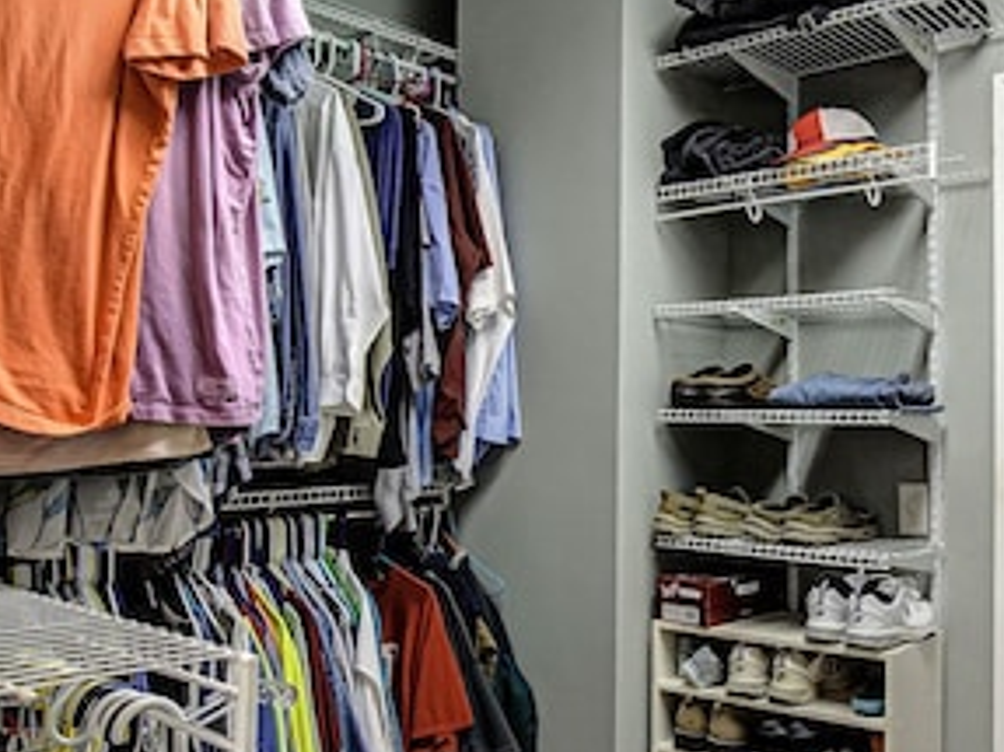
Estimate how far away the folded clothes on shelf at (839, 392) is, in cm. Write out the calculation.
Opposite edges: (769, 392), (935, 391)
True span across the view ≈ 35.5 cm
Span in pixels = sqrt((935 - 769)^2 + (392 - 391)^2) = 166 px
Focal length ≈ 1040 px
Depth = focal length * true span / span in pixels = 1040 * 35.5 / 166 = 222.4 cm
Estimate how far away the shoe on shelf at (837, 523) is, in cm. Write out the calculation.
Opposite edges: (783, 527), (877, 519)
True span across the view ≈ 21.1 cm
Span in pixels = sqrt((877 - 783)^2 + (527 - 519)^2) = 94 px
Depth = focal length * true span / span in pixels = 1040 * 21.1 / 94 = 233.4 cm
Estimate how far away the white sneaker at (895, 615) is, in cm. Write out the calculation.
Opposite edges: (849, 613), (934, 613)
True span across the view ≈ 18.4 cm
Span in pixels = 934 - 849 = 85 px
Depth = focal length * true span / span in pixels = 1040 * 18.4 / 85 = 225.1 cm
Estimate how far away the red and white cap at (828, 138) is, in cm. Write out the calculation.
Opposite edges: (787, 144), (878, 133)
True span across the view ≈ 20.9 cm
Span in pixels = sqrt((878 - 787)^2 + (144 - 133)^2) = 92 px
Depth = focal length * true span / span in pixels = 1040 * 20.9 / 92 = 236.3 cm
